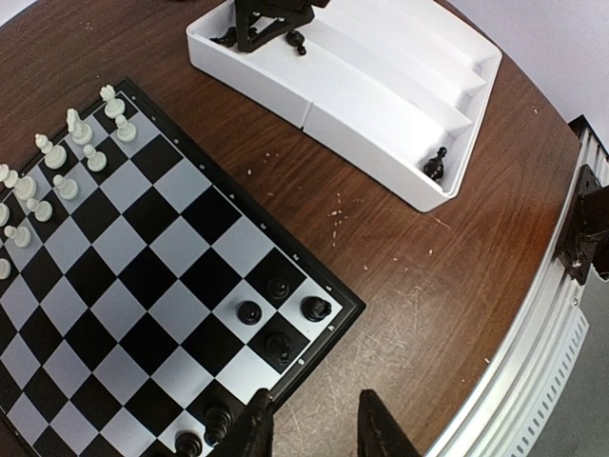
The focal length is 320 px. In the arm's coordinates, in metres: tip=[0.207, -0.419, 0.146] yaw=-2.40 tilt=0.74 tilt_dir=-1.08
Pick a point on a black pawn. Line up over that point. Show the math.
Black pawn: pixel (316, 308)
Spot straight below the gripper: (277, 366)
Offset right in the image: about 0.025 m
Offset up in the image: about 0.039 m
Image right, in the arm's axes = (cos(yaw), sin(yaw)) = (cos(-2.40), sin(-2.40)) = (-0.737, -0.675)
Image up, in the arm's axes = (-sin(yaw), cos(yaw)) = (0.675, -0.737)
Move = offset right * image right + offset up * image up = 0.025 * (-0.737, -0.675) + 0.039 * (0.675, -0.737) = (0.008, -0.046) m
Target = tip + move = (0.207, -0.419) + (0.008, -0.046) = (0.215, -0.465) m
Length of the move = sqrt(0.008^2 + (-0.046)^2) = 0.047 m
Lined up already (within 0.02 m)? 0.047 >= 0.02, so no
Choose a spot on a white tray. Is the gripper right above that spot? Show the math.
White tray: pixel (390, 86)
Spot straight below the gripper: (277, 366)
Offset right in the image: about 0.104 m
Offset up in the image: about 0.259 m
Image right, in the arm's axes = (cos(yaw), sin(yaw)) = (cos(-2.40), sin(-2.40)) = (-0.737, -0.675)
Image up, in the arm's axes = (-sin(yaw), cos(yaw)) = (0.675, -0.737)
Move = offset right * image right + offset up * image up = 0.104 * (-0.737, -0.675) + 0.259 * (0.675, -0.737) = (0.098, -0.261) m
Target = tip + move = (0.207, -0.419) + (0.098, -0.261) = (0.305, -0.680) m
Length of the move = sqrt(0.098^2 + (-0.261)^2) = 0.279 m
Lined up (within 0.02 m)? 0.279 >= 0.02, so no
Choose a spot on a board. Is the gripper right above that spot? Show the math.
Board: pixel (124, 337)
Spot straight below the gripper: (277, 366)
Offset right in the image: about -0.107 m
Offset up in the image: about 0.012 m
Image right, in the arm's axes = (cos(yaw), sin(yaw)) = (cos(-2.40), sin(-2.40)) = (-0.737, -0.675)
Image up, in the arm's axes = (-sin(yaw), cos(yaw)) = (0.675, -0.737)
Move = offset right * image right + offset up * image up = -0.107 * (-0.737, -0.675) + 0.012 * (0.675, -0.737) = (0.087, 0.063) m
Target = tip + move = (0.207, -0.419) + (0.087, 0.063) = (0.294, -0.356) m
Length of the move = sqrt(0.087^2 + 0.063^2) = 0.107 m
Lined up (within 0.02 m)? 0.107 >= 0.02, so no
